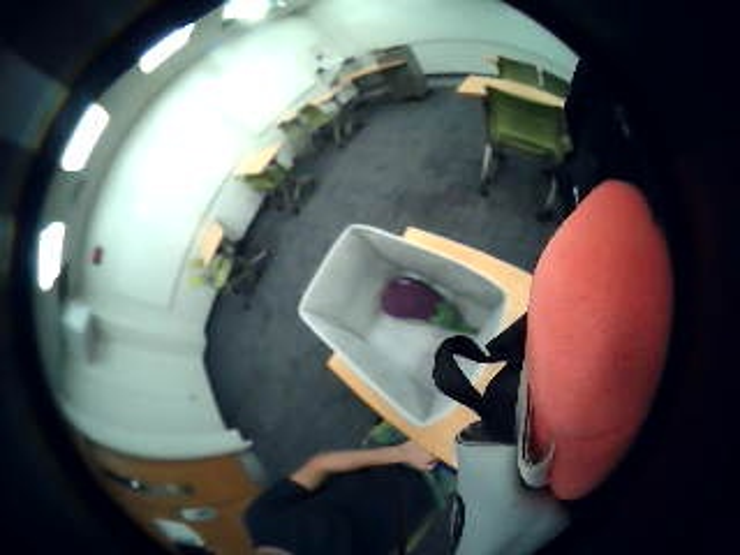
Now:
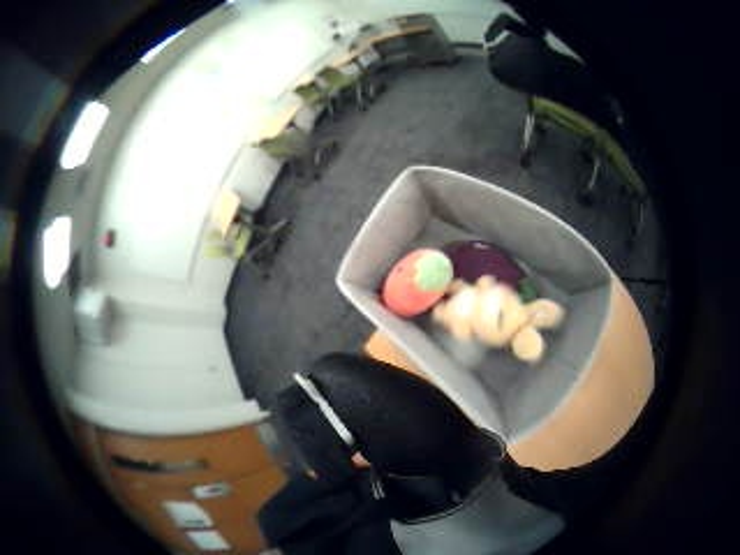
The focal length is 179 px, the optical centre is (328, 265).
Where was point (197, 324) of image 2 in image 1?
[178, 351]
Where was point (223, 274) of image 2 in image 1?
[203, 302]
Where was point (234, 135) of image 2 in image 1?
[221, 169]
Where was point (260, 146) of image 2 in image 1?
[243, 180]
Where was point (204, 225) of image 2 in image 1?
[187, 253]
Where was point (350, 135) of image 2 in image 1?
[327, 172]
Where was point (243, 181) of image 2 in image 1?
[227, 212]
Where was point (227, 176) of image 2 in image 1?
[212, 206]
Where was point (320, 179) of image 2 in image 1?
[298, 214]
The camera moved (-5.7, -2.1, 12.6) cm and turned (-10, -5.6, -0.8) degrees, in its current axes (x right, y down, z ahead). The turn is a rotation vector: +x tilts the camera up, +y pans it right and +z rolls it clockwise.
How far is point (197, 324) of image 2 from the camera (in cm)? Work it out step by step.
Match in image 1: (178, 351)
Lens distortion: too large to triangulate
Depth by eye ≈ 259.4 cm
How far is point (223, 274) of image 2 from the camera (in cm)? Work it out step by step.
Match in image 1: (203, 302)
Lens distortion: too large to triangulate
Depth by eye ≈ 286.8 cm
